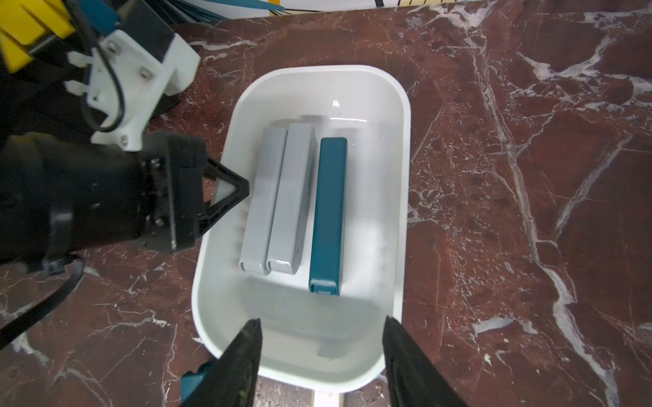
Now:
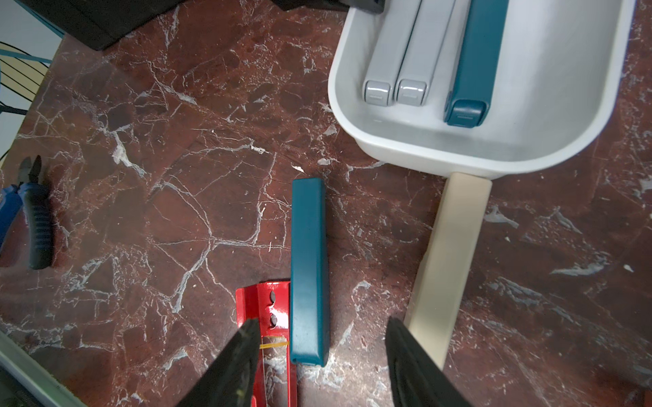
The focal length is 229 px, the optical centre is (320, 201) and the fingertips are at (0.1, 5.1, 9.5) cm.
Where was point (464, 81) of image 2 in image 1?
[316, 264]
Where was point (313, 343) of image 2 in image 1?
out of view
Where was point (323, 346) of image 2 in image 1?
out of view
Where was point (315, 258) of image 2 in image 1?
out of view
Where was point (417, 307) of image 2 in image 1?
out of view
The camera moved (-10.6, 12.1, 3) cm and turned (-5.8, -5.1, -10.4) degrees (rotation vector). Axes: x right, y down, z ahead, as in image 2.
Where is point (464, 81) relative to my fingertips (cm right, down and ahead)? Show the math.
In image 1: (316, 264)
Lens distortion: small
Corrected for the turn = (316, 264) rotated by (5.8, 5.1, 10.4) degrees = (327, 240)
Shift in y = 240 - 81 = 159 px
Pixels from centre = 240 - 201 = 39 px
Depth = (focal length * move down - pixels from centre * move ahead) / shift = (229 * 12.1 - 39 * 3) / 159 = (2770.9 - 117) / 159 = 2653.9 / 159 = 16.7 cm
Right of the camera ~ 10.5 cm
Down from the camera ~ -8.1 cm
From the fingertips = (right, down, depth) - fingertips = (10.5, -8.1, 16.7) - (0.1, 5.1, 9.5) = (10.4, -13.2, 7.2) cm
Would closing now pinch that exact spot? no
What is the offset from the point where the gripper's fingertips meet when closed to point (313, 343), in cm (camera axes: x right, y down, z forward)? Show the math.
In image 1: out of view, so can't triangulate
Estimated depth ~ 17.5 cm
Right of the camera ~ -0.5 cm
Down from the camera ~ 10.2 cm
From the fingertips = (right, down, depth) - fingertips = (-0.5, 10.2, 17.5) - (0.1, 5.1, 9.5) = (-0.6, 5.1, 8.0) cm
Would closing now pinch that exact spot? no
